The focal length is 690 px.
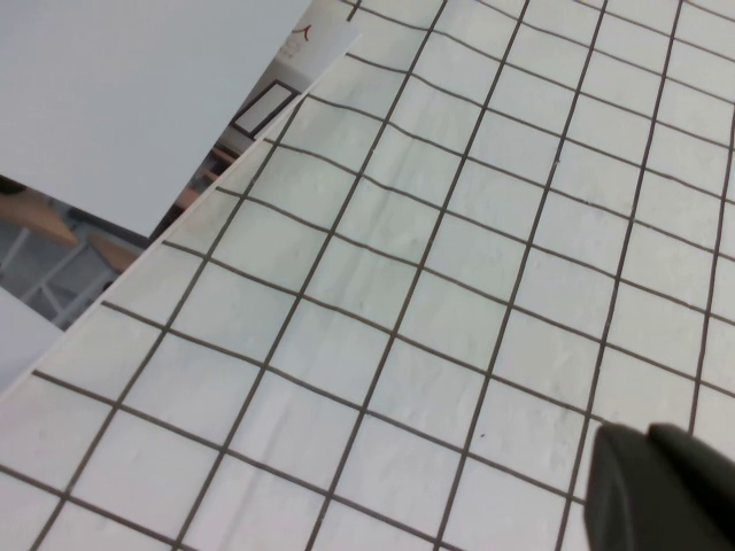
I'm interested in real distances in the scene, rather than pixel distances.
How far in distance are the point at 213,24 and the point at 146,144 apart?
84 mm

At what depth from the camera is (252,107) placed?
0.39 m

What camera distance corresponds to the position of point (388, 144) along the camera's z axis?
39.5 centimetres

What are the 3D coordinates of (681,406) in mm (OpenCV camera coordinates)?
(158, 59, 352)

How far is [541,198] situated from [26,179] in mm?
262

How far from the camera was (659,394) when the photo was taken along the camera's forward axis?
0.35 meters

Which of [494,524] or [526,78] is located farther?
[526,78]

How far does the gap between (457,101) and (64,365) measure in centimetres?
26.1

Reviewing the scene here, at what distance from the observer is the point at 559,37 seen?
0.46 m

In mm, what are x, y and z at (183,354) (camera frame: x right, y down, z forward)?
(-85, 30, 323)

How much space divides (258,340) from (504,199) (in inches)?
6.32

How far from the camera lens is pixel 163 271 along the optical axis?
338 mm

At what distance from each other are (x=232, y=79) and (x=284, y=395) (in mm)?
160

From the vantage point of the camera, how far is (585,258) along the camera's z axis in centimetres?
38.2

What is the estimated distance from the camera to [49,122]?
313mm

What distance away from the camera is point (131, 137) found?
322 mm

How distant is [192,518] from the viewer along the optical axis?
295mm

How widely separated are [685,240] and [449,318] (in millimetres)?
152

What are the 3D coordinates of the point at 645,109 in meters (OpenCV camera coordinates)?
(0.176, -0.114, 0.442)

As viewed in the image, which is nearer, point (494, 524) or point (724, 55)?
point (494, 524)
